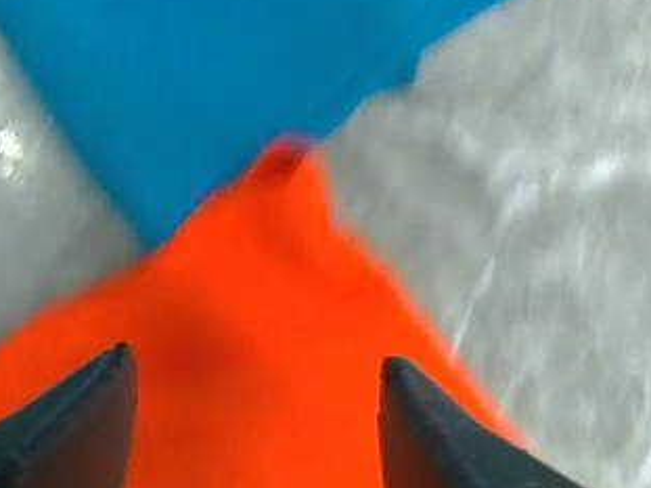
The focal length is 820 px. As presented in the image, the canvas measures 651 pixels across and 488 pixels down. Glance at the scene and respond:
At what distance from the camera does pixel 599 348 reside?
1.161ft

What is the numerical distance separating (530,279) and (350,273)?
0.279 feet

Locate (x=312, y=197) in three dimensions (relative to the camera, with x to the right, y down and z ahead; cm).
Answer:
(-0.4, -1.5, 27.7)

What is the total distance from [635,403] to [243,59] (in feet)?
0.775

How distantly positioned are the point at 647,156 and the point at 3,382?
0.271m

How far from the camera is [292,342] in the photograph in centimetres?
28.2

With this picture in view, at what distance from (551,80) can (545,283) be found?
0.081 meters

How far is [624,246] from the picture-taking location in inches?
13.93

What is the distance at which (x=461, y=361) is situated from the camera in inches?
12.76

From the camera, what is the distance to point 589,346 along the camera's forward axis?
351 mm

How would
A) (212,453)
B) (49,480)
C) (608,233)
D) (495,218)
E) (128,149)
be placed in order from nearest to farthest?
(49,480) < (128,149) < (212,453) < (495,218) < (608,233)

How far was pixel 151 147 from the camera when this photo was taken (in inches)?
9.39

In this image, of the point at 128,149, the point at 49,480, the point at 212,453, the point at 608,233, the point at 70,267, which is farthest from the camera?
the point at 608,233

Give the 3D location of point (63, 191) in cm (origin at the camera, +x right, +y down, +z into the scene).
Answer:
(-8.2, -1.6, 25.3)

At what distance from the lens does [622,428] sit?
365 mm

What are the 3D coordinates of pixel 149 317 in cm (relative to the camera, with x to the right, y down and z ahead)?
(-5.7, 2.4, 26.0)

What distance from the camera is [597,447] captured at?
1.178 feet

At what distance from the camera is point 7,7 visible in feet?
0.714

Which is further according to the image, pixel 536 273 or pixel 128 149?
pixel 536 273

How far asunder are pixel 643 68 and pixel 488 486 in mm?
301

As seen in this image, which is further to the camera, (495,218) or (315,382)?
(495,218)

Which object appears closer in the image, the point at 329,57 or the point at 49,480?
the point at 49,480
